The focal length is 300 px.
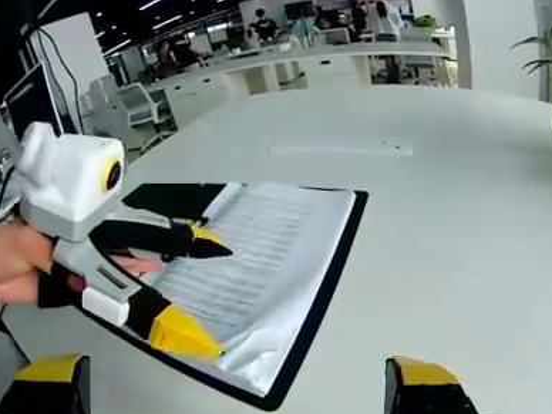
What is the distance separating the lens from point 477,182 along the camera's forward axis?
1.277 feet

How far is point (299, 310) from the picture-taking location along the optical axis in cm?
26.0

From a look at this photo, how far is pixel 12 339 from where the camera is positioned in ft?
0.928

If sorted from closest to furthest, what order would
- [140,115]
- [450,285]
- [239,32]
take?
[450,285]
[140,115]
[239,32]

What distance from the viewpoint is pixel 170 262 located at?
355mm

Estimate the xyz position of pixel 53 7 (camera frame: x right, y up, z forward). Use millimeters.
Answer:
(-3063, 3092, 2760)

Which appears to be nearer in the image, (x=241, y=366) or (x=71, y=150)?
(x=71, y=150)

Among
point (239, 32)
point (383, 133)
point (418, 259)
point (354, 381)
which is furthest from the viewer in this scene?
point (239, 32)

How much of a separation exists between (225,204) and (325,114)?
0.454m

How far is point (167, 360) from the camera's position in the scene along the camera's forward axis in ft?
0.788

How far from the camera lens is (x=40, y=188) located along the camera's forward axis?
0.494 feet

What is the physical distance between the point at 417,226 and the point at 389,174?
0.136 meters

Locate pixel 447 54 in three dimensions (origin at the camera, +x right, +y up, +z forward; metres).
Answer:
(1.353, 1.176, 1.820)

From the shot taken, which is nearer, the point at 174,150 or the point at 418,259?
the point at 418,259

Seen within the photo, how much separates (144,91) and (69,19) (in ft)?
7.920

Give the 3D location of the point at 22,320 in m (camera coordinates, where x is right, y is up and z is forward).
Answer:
(-0.380, -0.168, 0.309)

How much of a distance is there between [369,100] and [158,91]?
3043mm

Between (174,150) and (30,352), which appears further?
(174,150)

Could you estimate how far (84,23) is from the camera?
11.333ft

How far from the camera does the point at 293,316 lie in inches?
10.02

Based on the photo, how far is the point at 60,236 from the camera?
0.166m

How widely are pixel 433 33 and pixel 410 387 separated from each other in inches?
188.10

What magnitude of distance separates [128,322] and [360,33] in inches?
205.15
